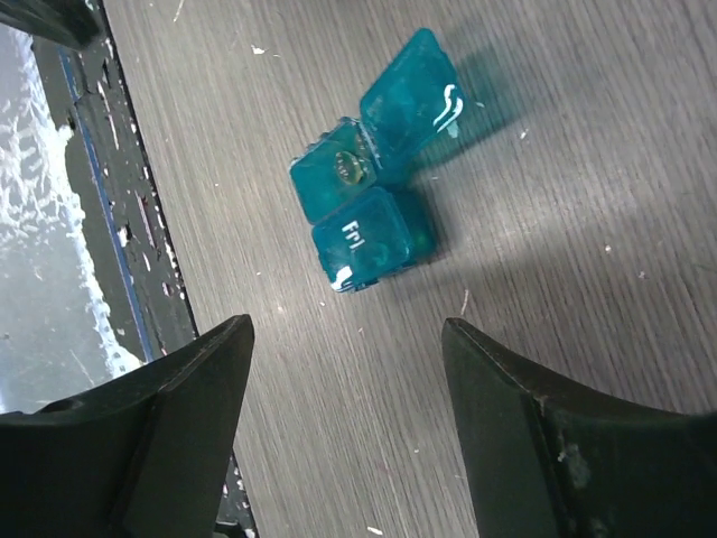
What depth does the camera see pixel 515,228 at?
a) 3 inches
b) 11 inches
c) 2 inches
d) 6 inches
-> d)
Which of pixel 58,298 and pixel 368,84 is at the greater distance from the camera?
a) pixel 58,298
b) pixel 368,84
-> a)
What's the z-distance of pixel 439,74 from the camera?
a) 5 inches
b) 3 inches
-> a)
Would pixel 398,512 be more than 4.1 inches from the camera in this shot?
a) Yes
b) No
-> a)
